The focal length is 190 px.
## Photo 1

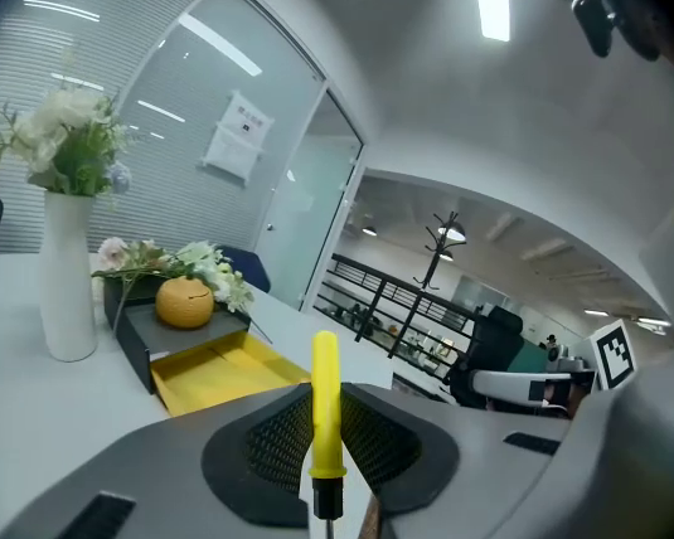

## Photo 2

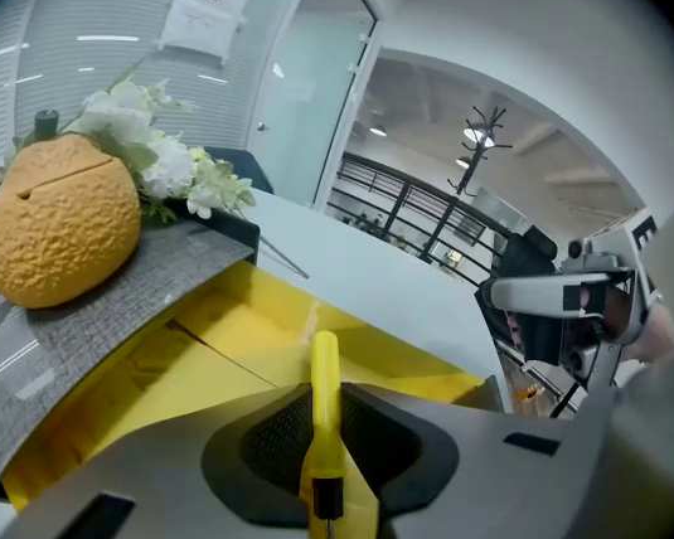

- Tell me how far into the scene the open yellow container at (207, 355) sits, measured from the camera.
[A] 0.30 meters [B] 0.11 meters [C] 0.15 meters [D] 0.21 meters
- [B]
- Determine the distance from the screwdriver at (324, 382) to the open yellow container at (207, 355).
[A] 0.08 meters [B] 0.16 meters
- [A]
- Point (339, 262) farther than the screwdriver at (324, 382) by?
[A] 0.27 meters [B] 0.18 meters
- [B]
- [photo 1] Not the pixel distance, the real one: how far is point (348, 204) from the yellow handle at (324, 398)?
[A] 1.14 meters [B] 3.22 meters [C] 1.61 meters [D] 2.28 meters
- [D]
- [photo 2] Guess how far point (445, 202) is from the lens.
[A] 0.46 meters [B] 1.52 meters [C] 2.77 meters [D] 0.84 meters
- [B]
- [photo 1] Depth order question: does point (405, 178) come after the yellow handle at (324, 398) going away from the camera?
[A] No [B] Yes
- [B]
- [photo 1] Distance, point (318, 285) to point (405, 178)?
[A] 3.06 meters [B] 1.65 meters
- [B]
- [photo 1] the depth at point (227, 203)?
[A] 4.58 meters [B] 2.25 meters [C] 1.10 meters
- [C]
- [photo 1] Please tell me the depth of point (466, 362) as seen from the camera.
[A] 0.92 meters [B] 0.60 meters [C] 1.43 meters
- [C]
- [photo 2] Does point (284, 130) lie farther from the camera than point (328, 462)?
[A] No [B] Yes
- [B]
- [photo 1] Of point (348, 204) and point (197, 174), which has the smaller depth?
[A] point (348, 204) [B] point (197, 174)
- [B]
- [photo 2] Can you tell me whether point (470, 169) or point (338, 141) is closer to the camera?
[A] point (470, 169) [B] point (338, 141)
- [A]
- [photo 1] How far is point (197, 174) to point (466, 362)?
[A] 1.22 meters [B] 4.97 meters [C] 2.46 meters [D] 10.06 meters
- [C]
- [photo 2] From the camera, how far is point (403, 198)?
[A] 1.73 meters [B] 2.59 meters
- [A]
